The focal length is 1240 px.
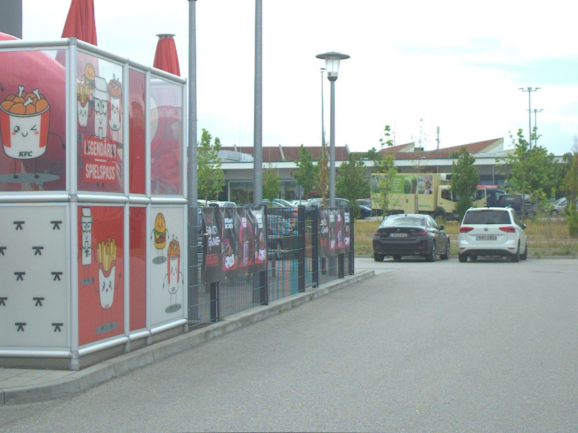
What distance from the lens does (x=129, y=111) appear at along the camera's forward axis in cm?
1048

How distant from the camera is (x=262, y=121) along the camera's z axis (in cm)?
1617

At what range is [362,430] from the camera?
8.14 m

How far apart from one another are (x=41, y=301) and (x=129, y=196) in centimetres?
135

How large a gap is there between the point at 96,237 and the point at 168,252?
1.83m

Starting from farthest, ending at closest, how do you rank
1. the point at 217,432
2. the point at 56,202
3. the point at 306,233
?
the point at 306,233 > the point at 56,202 > the point at 217,432

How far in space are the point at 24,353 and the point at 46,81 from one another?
2210 mm

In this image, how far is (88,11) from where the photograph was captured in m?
16.7

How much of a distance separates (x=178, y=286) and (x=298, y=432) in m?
4.24

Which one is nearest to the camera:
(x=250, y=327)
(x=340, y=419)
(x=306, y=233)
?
(x=340, y=419)

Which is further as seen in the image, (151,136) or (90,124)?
(151,136)

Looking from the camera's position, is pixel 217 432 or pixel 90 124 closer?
pixel 217 432

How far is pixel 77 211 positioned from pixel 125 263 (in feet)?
3.53

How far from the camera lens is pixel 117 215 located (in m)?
10.3

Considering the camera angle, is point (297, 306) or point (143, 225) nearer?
point (143, 225)

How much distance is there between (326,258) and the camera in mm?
19328

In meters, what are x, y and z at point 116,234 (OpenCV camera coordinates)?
(-1.42, 0.14, 10.17)

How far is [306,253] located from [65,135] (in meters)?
8.06

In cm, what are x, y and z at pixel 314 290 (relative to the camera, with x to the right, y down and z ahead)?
(39, 110, 1861)

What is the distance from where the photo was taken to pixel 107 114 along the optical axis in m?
10.1

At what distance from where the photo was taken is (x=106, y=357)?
32.9ft

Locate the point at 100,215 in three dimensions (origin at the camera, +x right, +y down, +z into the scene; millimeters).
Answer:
(-1509, -10, 9870)

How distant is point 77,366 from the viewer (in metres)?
9.52
